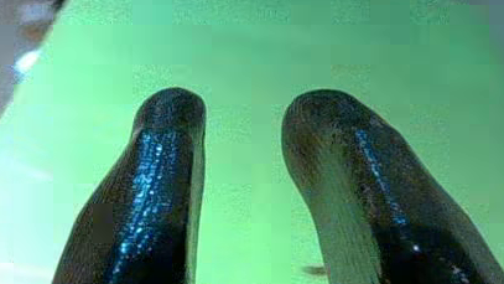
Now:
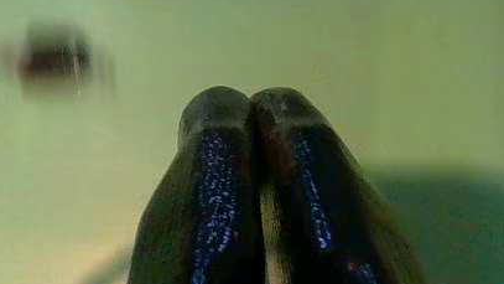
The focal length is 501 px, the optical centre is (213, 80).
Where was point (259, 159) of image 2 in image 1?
on the gripper
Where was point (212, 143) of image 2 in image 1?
on the gripper
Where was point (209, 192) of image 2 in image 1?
on the gripper
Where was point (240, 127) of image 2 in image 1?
on the gripper
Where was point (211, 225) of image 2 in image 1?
on the gripper
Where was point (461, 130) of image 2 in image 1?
out of view
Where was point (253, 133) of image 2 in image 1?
on the gripper
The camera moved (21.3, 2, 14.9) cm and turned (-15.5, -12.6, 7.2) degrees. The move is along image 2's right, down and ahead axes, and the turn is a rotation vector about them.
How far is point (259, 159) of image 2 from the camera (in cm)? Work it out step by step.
Same point in image 1: it moves with the camera, so can't triangulate
Depth by eye ≈ 8.3 cm
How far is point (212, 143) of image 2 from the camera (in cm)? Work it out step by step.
Same point in image 1: it moves with the camera, so can't triangulate
Depth by eye ≈ 7.5 cm
